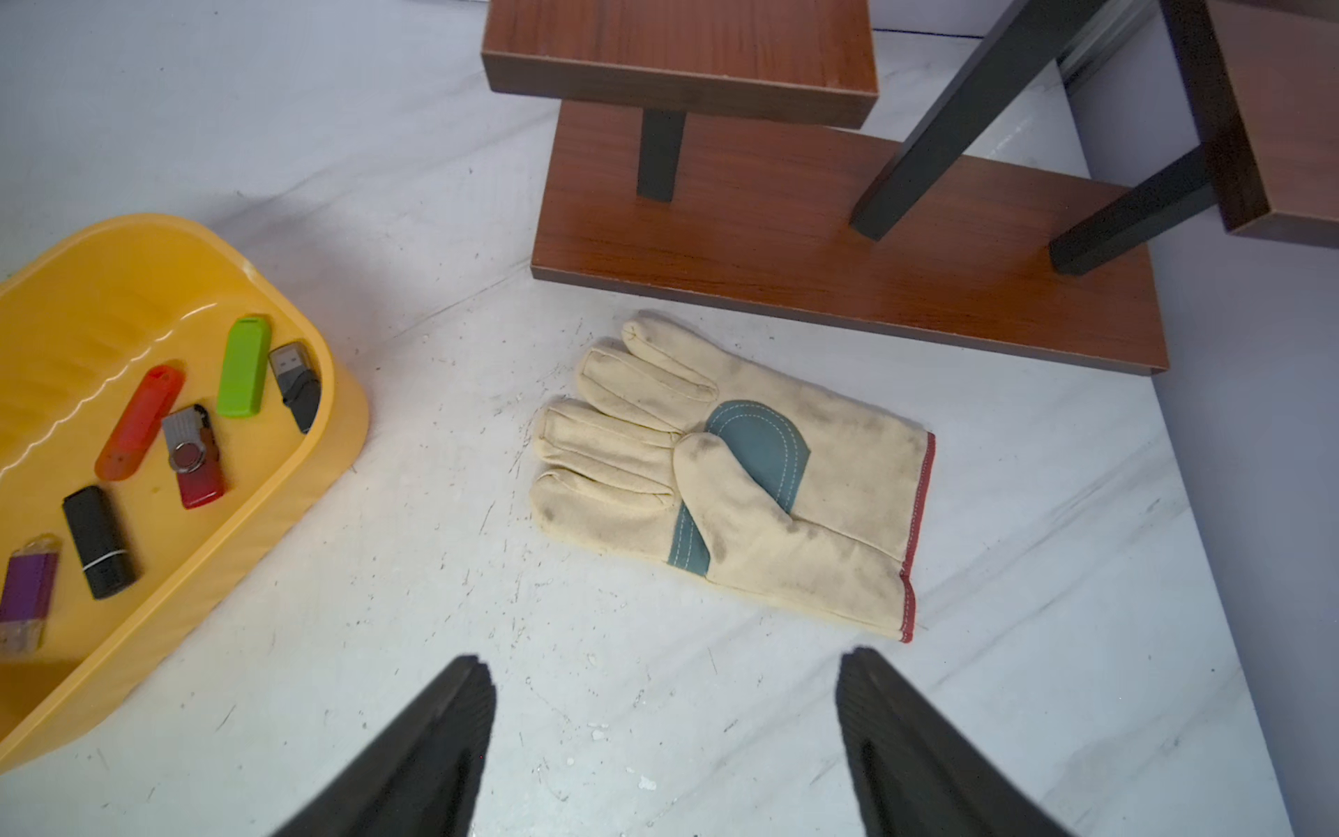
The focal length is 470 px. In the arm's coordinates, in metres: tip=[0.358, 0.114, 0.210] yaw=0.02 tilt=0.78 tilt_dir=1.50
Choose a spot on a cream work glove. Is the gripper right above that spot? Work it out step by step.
Cream work glove: at (740, 464)
Where the gripper would land: (635, 607)
Offset right in the picture ≈ 0.064 m
Offset up in the picture ≈ 0.081 m
Picture right, in the arm's axes = (cos(yaw), sin(yaw)) = (cos(0.02), sin(0.02)) = (1.000, 0.020)
Picture up, in the arm's axes = (-sin(yaw), cos(yaw)) = (-0.020, 1.000)
Move = offset right · picture right + offset up · picture up = 0.064 · (1.000, 0.020) + 0.081 · (-0.020, 1.000) = (0.062, 0.082) m
New position = tip + move = (0.358, 0.114) + (0.062, 0.082) = (0.420, 0.196) m
Distance to move = √(0.062² + 0.082²) = 0.103 m
Lined up (within 0.02 m)? 0.103 ≥ 0.02, so no
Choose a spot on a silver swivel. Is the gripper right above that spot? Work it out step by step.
Silver swivel: at (191, 457)
Where the gripper would land: (635, 607)
Offset right in the picture ≈ -0.250 m
Offset up in the picture ≈ 0.072 m
Picture right, in the arm's axes = (cos(yaw), sin(yaw)) = (cos(0.02), sin(0.02)) = (1.000, 0.020)
Picture up, in the arm's axes = (-sin(yaw), cos(yaw)) = (-0.020, 1.000)
Move = offset right · picture right + offset up · picture up = -0.250 · (1.000, 0.020) + 0.072 · (-0.020, 1.000) = (-0.251, 0.067) m
New position = tip + move = (0.358, 0.114) + (-0.251, 0.067) = (0.107, 0.181) m
Distance to move = √((-0.251)² + 0.067²) = 0.260 m
Lined up (within 0.02 m)? 0.260 ≥ 0.02, so no
